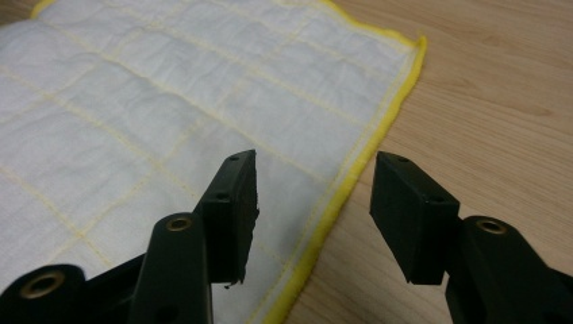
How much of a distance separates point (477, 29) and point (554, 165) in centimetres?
12.9

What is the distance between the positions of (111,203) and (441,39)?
0.817 feet

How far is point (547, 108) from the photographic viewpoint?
18.8 centimetres

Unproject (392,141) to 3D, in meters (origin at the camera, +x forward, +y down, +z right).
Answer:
(0.171, -0.012, 0.062)

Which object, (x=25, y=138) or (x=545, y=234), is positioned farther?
(x=25, y=138)

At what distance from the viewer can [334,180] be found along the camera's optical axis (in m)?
0.16

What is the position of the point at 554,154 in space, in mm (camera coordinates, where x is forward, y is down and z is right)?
(168, -4, 155)

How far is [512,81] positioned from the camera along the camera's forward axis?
20.1 centimetres

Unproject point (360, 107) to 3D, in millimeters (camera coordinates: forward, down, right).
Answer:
(184, -34, 46)

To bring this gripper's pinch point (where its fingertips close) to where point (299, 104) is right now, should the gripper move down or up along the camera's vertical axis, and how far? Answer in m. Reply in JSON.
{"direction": "up", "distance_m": 0.042}

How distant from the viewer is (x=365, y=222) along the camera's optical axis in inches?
5.66

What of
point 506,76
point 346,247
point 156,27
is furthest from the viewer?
point 156,27

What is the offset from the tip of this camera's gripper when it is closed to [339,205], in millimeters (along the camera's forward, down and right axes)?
(35, 16, 18)

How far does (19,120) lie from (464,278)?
0.761ft

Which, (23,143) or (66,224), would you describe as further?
(23,143)

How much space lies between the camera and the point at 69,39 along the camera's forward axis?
216 mm

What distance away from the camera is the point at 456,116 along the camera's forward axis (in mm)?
182

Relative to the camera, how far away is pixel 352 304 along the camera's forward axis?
0.406 ft

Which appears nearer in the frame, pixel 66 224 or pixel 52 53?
pixel 66 224

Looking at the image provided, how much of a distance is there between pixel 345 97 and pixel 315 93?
19mm

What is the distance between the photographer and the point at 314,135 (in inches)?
6.76

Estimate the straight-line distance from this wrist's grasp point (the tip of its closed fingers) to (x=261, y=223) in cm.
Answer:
4.3

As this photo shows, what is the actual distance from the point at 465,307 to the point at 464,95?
170 mm

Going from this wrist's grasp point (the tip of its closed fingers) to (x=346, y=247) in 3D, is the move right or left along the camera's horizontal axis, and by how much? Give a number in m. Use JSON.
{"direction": "right", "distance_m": 0.019}

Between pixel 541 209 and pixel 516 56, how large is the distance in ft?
0.42

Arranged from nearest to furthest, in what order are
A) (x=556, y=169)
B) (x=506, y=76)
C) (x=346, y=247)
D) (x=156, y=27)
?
(x=346, y=247) → (x=556, y=169) → (x=506, y=76) → (x=156, y=27)

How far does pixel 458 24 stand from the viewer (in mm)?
236
